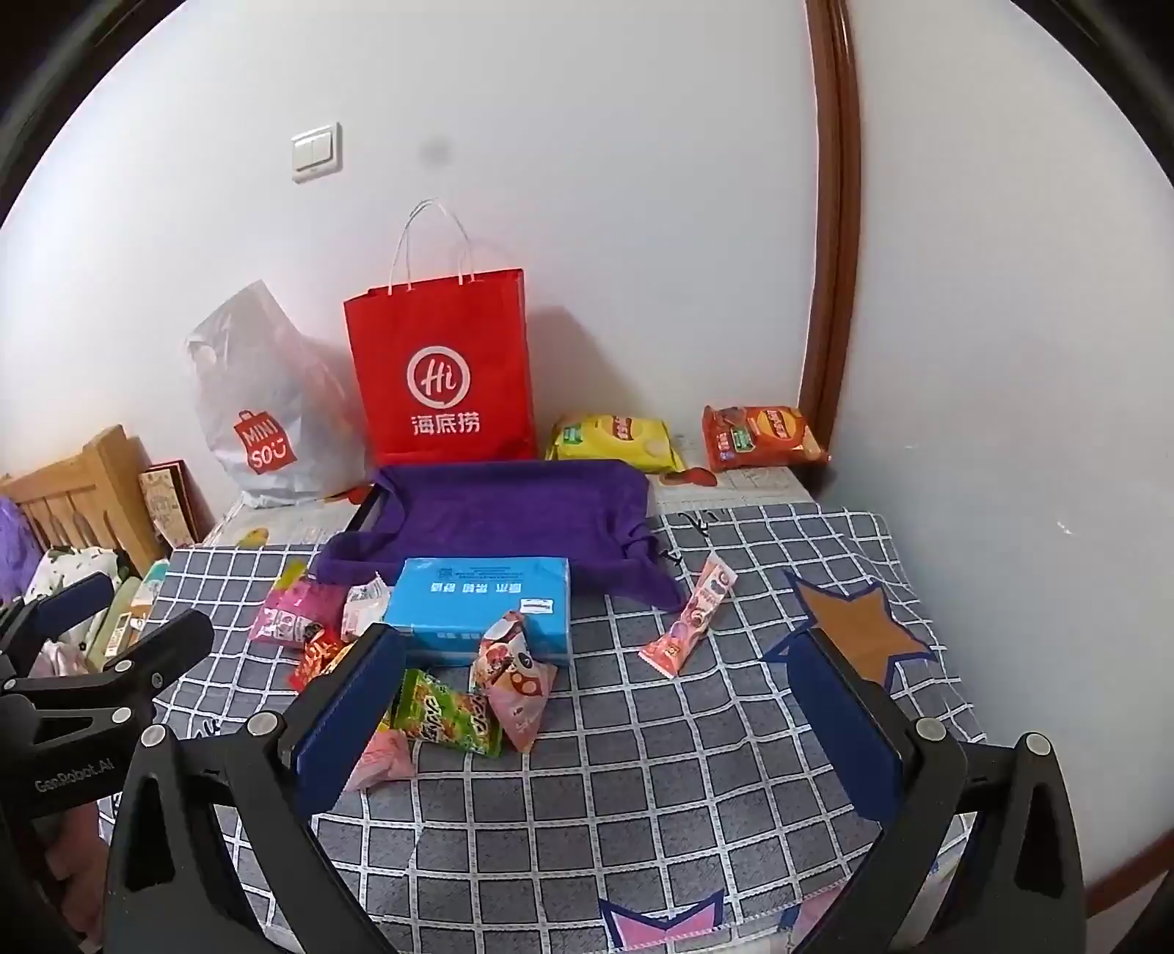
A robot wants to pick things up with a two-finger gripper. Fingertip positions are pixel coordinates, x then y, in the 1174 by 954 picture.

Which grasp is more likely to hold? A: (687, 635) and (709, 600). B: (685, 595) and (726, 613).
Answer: B

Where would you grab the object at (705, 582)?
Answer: [[676, 605], [721, 629]]

